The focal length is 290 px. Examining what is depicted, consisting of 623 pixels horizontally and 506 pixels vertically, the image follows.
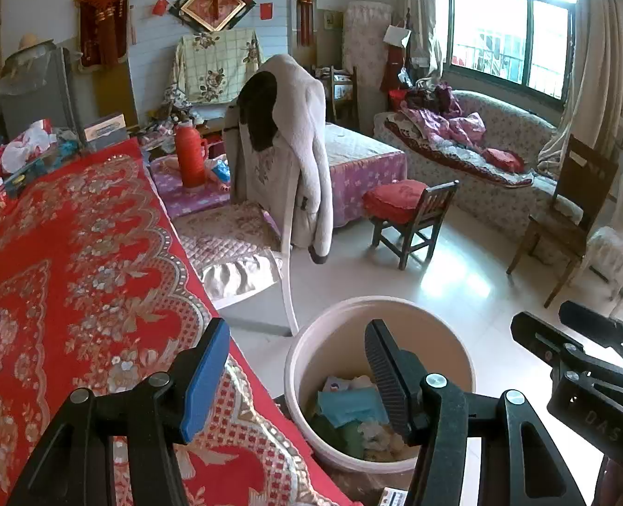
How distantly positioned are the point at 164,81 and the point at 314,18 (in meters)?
1.835

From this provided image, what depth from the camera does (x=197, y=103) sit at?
2314 mm

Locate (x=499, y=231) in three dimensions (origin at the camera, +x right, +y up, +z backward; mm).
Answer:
(1388, 164, -1781)

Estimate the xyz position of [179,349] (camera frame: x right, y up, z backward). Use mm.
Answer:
(-154, -114, -297)

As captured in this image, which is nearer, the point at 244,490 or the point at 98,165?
the point at 244,490

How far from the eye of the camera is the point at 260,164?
897mm

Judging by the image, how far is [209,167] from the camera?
48.61 inches

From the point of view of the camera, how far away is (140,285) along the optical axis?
373mm

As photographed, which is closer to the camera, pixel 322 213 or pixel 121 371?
pixel 121 371

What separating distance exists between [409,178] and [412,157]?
192 mm

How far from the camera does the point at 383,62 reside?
103.61 inches

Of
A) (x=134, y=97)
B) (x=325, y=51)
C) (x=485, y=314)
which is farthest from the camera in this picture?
(x=325, y=51)

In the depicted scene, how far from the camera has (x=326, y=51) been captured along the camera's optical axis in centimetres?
284.9

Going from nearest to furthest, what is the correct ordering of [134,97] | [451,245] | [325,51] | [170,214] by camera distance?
[170,214], [451,245], [134,97], [325,51]

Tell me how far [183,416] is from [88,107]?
2.866 meters

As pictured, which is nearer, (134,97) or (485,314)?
(485,314)

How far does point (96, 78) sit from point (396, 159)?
2573mm

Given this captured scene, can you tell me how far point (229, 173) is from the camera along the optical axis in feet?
3.627

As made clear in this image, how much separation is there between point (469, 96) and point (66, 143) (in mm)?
3195

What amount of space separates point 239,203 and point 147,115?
192.3 centimetres

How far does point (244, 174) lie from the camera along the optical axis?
1083 millimetres

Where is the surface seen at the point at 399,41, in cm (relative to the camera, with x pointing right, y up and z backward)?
(95.5, 222.4, -230.2)

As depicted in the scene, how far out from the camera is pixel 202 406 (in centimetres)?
7.6
